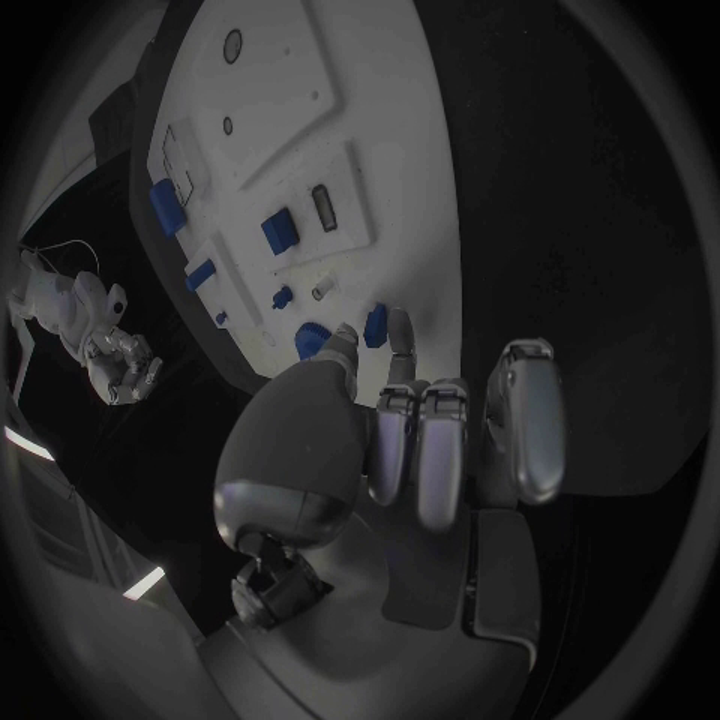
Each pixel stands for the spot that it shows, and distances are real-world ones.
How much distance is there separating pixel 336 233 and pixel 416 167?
60 mm

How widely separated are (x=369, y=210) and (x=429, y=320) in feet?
0.238

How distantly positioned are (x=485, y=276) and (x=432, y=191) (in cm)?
5.2

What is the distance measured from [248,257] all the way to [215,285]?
0.308 ft

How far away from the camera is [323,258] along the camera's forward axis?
15.3 cm

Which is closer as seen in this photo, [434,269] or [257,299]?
[434,269]

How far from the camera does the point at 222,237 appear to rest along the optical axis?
7.42 inches

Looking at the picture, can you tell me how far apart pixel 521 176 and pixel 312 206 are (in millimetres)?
122

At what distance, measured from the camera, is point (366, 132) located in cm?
8.4

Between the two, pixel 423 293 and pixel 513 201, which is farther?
pixel 423 293

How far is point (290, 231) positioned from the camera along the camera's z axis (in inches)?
5.16

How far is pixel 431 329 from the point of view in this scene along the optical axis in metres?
0.146

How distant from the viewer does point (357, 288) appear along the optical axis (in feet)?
0.511

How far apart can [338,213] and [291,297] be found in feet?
0.347

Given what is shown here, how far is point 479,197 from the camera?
8.5 centimetres

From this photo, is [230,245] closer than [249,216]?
No

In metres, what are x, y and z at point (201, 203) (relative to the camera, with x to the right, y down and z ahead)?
(-0.188, -0.148, 0.167)

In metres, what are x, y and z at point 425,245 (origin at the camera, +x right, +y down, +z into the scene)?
(0.036, -0.055, 0.111)

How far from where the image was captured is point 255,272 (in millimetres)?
201

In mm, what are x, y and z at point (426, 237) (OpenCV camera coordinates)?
(37, -57, 108)

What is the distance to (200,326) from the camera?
469 mm

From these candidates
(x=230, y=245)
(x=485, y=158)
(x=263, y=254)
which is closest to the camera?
(x=485, y=158)

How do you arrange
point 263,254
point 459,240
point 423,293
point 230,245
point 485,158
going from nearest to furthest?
point 485,158 < point 459,240 < point 423,293 < point 263,254 < point 230,245
